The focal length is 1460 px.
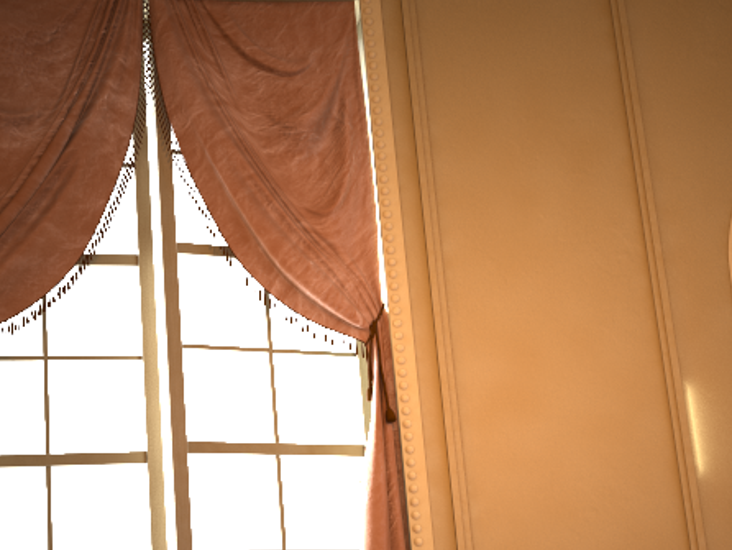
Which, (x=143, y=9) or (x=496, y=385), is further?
(x=143, y=9)

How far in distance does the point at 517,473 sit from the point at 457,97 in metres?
1.22

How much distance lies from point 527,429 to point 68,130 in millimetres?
1589

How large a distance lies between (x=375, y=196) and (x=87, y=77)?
922mm

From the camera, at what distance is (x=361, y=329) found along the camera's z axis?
4.34 m

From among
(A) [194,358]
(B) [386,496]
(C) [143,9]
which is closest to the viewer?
(B) [386,496]

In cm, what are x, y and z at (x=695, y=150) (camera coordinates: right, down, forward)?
(100, -38, 441)

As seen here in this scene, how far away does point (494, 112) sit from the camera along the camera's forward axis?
15.0ft

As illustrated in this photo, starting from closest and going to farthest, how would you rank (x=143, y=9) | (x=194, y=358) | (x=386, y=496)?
(x=386, y=496), (x=194, y=358), (x=143, y=9)

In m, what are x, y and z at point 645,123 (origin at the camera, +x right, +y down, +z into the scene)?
(0.86, -0.46, 4.48)

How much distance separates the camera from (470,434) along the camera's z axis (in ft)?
13.8

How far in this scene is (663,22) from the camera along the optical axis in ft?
15.0

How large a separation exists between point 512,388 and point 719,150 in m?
0.96

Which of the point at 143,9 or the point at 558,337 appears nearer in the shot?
the point at 558,337

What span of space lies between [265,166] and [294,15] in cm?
54

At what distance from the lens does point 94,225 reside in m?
4.32

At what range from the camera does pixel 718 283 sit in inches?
168

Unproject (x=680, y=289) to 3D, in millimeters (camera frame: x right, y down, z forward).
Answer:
(931, 43, 4279)

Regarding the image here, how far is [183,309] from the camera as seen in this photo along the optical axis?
4.38 m

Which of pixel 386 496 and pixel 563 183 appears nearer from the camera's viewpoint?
pixel 386 496

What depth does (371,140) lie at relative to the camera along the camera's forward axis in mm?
4696

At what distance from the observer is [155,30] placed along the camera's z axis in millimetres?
4603

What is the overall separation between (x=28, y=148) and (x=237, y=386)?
35.6 inches
